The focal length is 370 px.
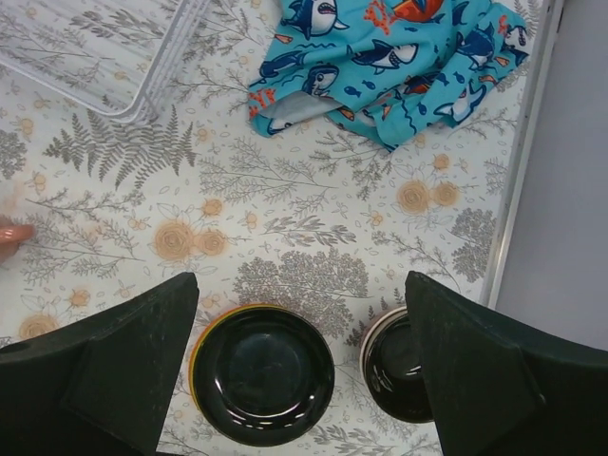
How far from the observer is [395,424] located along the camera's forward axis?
0.45m

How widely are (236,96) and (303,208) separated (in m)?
0.15

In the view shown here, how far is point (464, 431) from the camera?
9.6 cm

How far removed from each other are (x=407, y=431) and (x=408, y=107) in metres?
0.38

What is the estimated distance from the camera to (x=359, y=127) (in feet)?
1.37

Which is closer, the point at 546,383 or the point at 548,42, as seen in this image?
the point at 546,383

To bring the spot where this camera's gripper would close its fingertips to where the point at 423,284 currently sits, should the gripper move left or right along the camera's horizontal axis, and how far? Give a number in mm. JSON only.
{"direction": "right", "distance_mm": 43}

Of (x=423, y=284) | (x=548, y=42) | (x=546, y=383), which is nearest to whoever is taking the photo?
(x=546, y=383)

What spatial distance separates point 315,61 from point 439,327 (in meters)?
0.34

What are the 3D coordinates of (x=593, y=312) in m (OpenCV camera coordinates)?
(0.283, 0.078, 0.361)

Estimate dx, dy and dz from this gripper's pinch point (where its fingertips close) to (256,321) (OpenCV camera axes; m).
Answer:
(-0.051, 0.077, 0.254)

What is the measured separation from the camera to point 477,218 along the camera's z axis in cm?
45.5

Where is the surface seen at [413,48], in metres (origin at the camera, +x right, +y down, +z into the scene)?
(0.111, -0.186, 0.376)

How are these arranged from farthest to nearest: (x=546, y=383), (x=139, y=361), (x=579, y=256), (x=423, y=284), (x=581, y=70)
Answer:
(x=581, y=70), (x=579, y=256), (x=423, y=284), (x=139, y=361), (x=546, y=383)

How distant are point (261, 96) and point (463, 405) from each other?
36.3 centimetres

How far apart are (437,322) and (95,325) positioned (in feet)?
0.31

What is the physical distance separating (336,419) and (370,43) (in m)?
0.41

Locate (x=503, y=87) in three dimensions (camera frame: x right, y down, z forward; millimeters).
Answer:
(246, -178, 455)

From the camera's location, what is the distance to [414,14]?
392mm

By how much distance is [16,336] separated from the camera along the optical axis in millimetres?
394

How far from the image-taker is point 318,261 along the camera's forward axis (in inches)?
17.01

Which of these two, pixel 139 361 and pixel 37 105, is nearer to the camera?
pixel 139 361

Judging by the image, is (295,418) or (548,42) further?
(548,42)

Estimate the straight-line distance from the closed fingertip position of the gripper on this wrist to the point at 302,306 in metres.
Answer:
0.29

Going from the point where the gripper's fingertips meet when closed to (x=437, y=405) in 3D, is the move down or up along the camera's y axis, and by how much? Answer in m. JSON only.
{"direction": "down", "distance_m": 0.035}

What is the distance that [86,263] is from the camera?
15.79 inches

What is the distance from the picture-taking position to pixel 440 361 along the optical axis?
113mm
